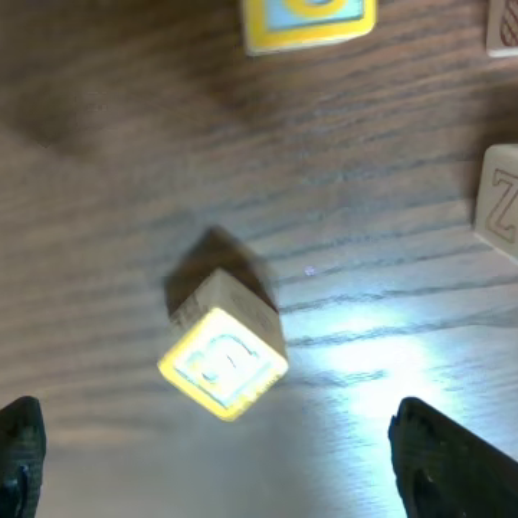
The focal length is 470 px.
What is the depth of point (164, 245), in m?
0.162
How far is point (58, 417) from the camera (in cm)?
19.1
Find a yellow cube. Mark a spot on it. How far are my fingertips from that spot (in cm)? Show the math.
Where the fingertips would meet: at (208, 424), depth ≈ 9.5 cm
Yellow cube: at (288, 23), depth ≈ 10.9 cm
Ahead = object depth - fingertip depth = 10.9 - 9.5 = 1.4 cm
Right of the fingertips ≈ 1.9 cm
Down from the fingertips ≈ -8.9 cm
Total distance = √(ahead² + right² + down²) = √(1.4² + 1.9² + (-8.9)²) = 9.2 cm
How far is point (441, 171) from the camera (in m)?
0.149
